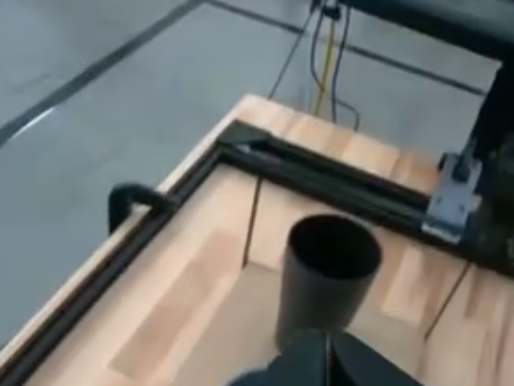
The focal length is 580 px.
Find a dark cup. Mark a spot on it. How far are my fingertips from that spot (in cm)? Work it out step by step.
Where the fingertips would meet: at (326, 355), depth ≈ 11.0 cm
Dark cup: at (332, 258), depth ≈ 50.1 cm
Ahead = object depth − fingertip depth = 50.1 − 11.0 = 39.1 cm
Right of the fingertips ≈ 4.2 cm
Down from the fingertips ≈ -1.6 cm
Distance = √(ahead² + right² + down²) = √(39.1² + 4.2² + (-1.6)²) = 39.4 cm
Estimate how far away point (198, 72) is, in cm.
256.8
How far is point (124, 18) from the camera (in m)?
2.808
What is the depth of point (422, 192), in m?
0.784
